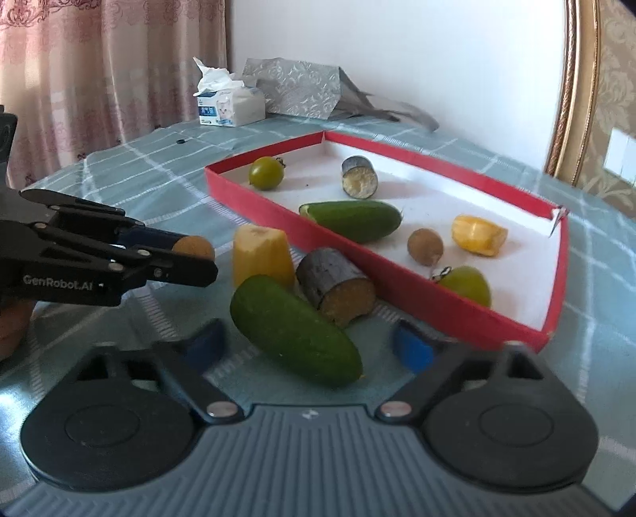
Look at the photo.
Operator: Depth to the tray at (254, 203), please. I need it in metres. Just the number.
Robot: 0.232
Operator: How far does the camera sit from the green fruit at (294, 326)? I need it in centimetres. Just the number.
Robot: 13.2
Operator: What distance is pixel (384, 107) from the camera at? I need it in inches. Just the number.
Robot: 23.3
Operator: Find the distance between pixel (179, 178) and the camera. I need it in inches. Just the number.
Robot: 13.6
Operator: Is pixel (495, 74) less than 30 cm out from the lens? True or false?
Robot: false
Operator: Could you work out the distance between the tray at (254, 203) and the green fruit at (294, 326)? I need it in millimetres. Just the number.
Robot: 128
